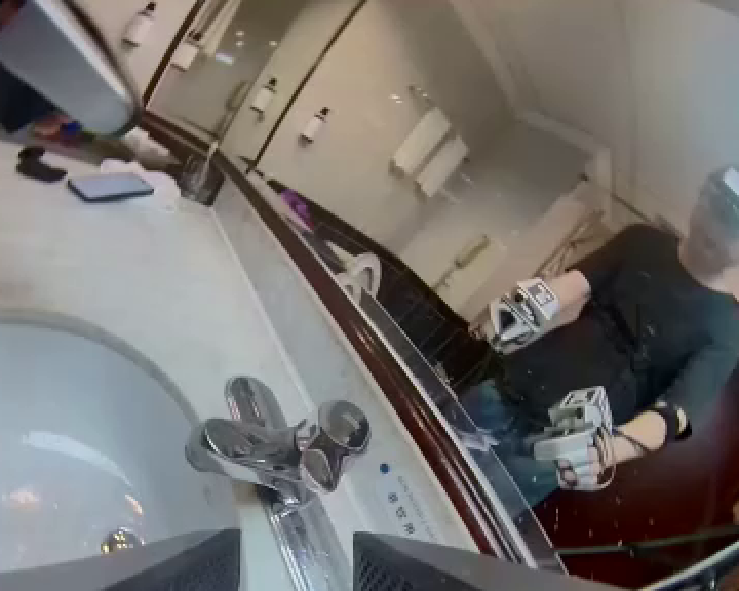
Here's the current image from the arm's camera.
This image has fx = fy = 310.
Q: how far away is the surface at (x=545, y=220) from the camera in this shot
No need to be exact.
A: Approx. 1689 mm.
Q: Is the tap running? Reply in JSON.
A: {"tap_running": false}
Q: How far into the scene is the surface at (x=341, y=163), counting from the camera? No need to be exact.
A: Approx. 1486 mm.
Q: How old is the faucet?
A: The photo can't show how old the faucet is.
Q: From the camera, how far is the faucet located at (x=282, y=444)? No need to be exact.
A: Approx. 204 mm.
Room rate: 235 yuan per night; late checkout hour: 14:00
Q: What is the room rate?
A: 235 yuan per night
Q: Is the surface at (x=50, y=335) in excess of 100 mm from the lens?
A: Yes.
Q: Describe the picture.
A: A tilted view of a bathroom counter with a white sink and chrome faucet, beside a mirror reflecting a person in a dark top with devices on both hands.
